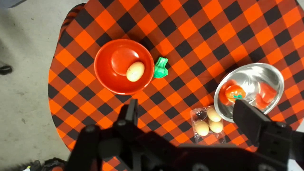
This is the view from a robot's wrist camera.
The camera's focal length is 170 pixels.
How much length does the green toy broccoli seen at (161, 68) have?
a) 6 centimeters
b) 25 centimeters
c) 12 centimeters

a

Before I do anything, I need to know how wide the green toy broccoli seen at (161, 68) is.
a) 6 centimeters
b) 2 centimeters
c) 1 centimeter
d) 3 centimeters

d

teleop here, will the bowl seen at (104, 68) fit between the pads at 30 centimeters open?
a) Yes
b) No

a

Please report the distance between the lens and the green toy broccoli seen at (161, 68).
a) 49 centimeters
b) 106 centimeters

a

What is the depth value of the bowl seen at (104, 68)?
a) 51 centimeters
b) 194 centimeters
c) 379 centimeters
d) 99 centimeters

a

